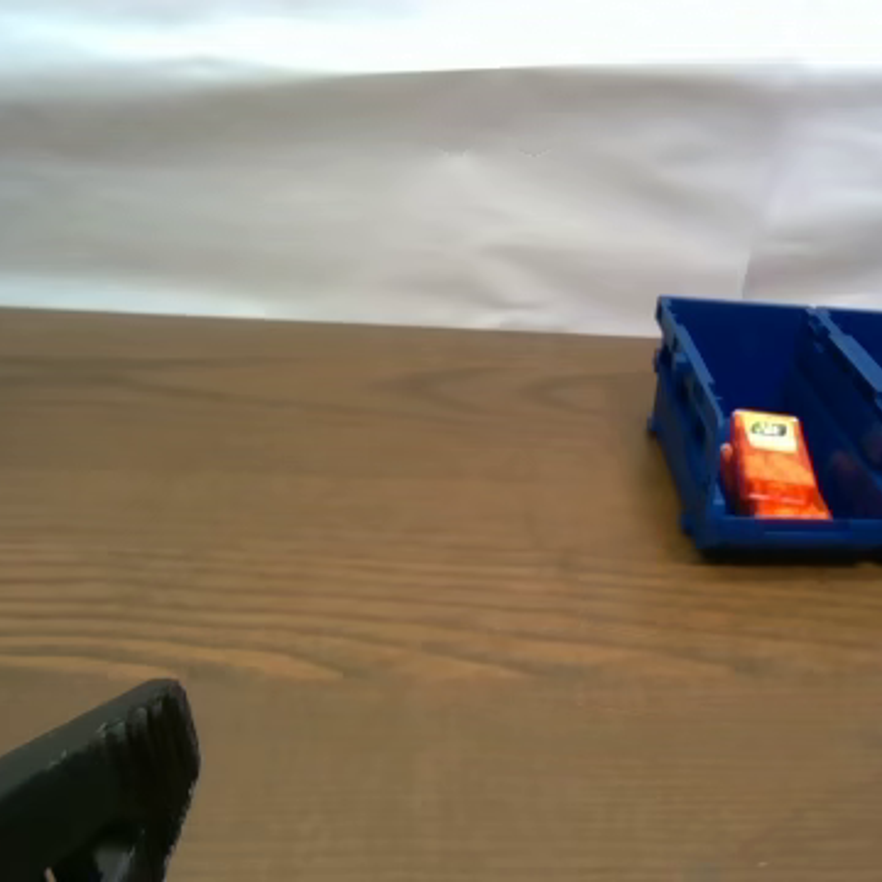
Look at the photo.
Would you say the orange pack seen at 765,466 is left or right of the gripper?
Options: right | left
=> right
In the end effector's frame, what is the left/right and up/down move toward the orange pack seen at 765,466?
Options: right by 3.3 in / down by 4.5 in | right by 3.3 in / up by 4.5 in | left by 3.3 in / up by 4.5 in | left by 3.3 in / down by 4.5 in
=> right by 3.3 in / down by 4.5 in
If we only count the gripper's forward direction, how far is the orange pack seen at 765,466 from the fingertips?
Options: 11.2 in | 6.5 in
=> 11.2 in
